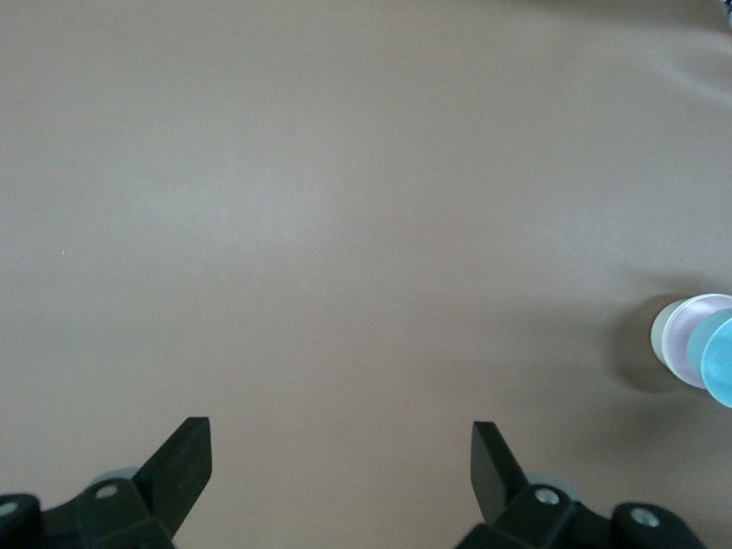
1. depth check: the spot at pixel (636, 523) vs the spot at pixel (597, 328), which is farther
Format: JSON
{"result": "spot at pixel (597, 328)"}
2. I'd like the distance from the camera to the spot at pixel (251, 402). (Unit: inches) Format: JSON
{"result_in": 24.5}
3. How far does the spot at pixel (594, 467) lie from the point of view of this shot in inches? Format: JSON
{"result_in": 23.8}
